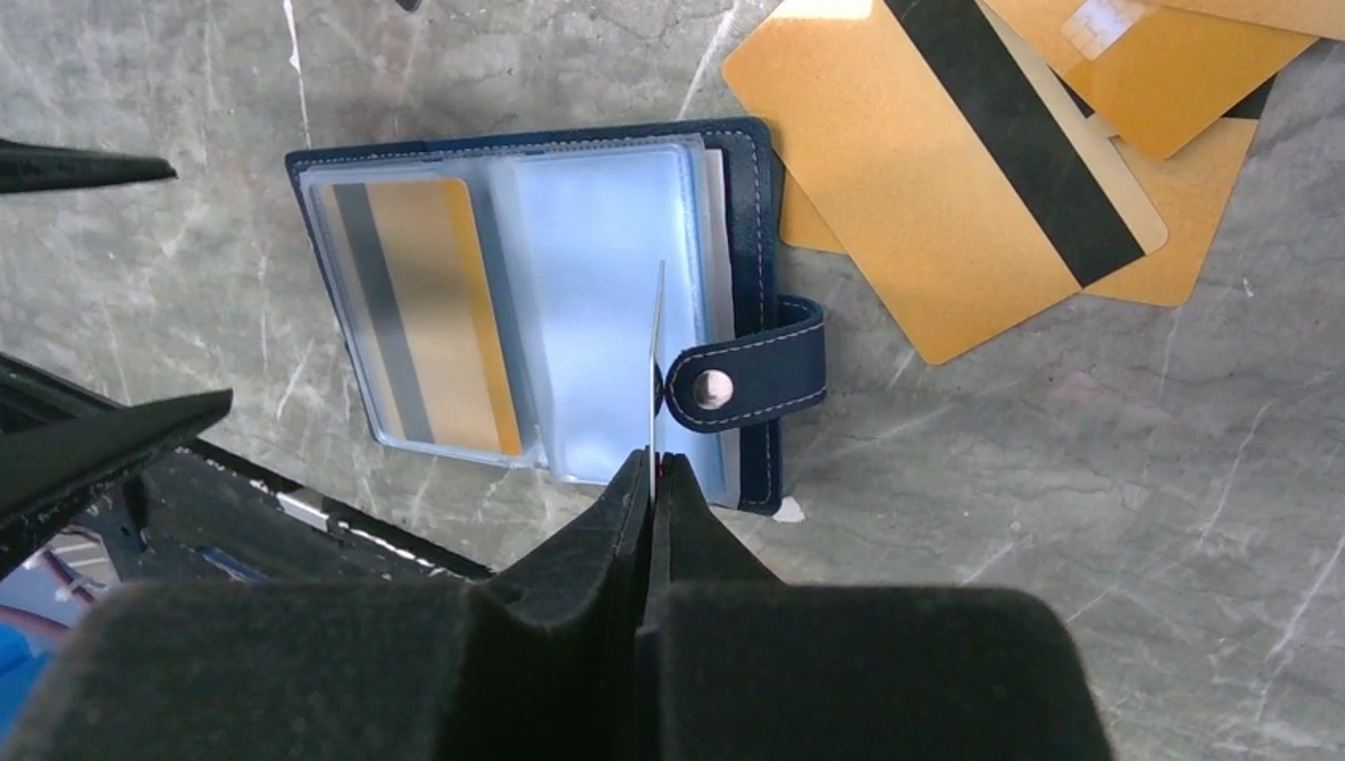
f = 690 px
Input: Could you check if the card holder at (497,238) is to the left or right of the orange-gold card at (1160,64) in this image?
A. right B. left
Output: B.
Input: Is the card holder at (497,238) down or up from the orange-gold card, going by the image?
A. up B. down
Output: B.
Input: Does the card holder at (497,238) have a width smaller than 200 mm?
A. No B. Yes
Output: B.
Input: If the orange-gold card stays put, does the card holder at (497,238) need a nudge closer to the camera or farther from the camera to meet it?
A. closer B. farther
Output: A.
